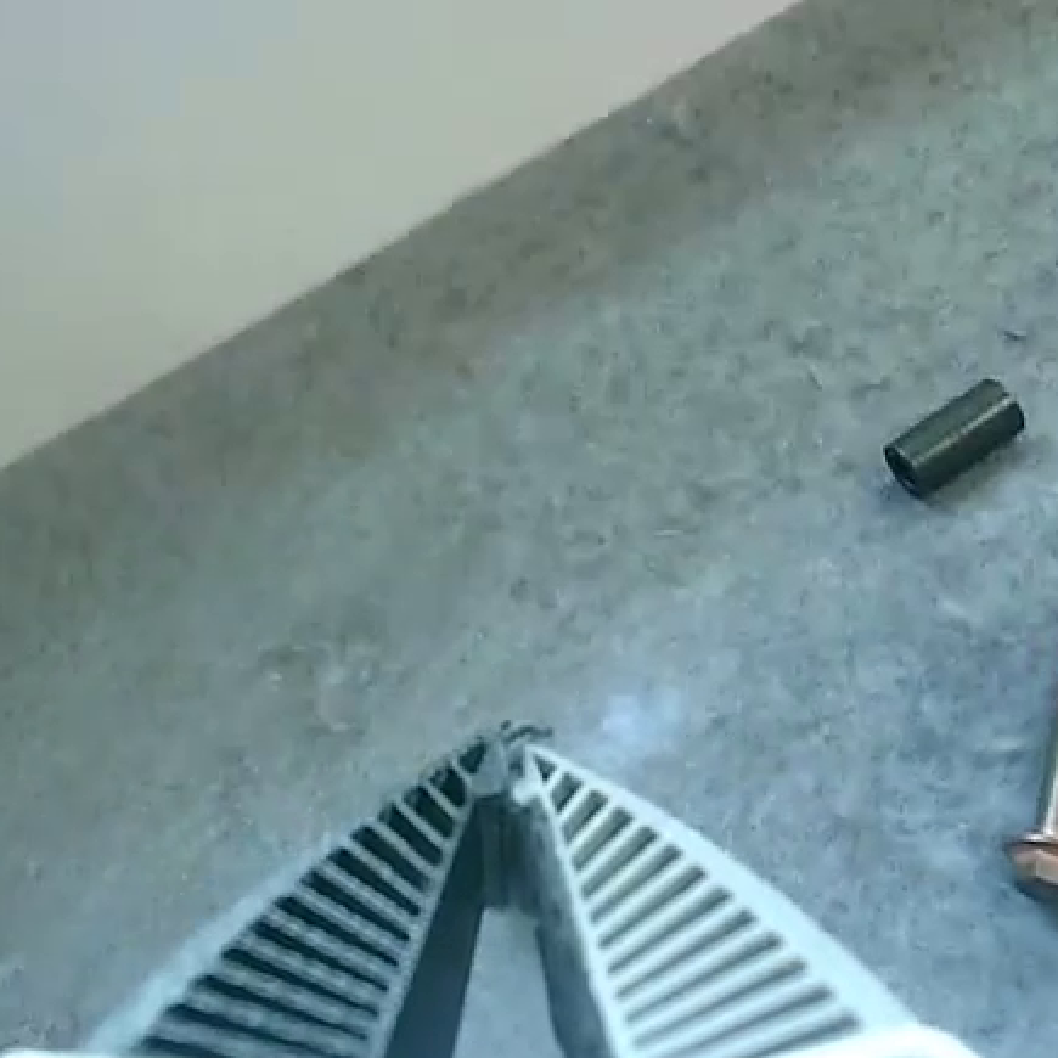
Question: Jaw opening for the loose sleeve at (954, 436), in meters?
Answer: 0.018 meters

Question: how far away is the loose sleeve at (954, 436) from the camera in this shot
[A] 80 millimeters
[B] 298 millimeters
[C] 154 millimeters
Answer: [B] 298 millimeters

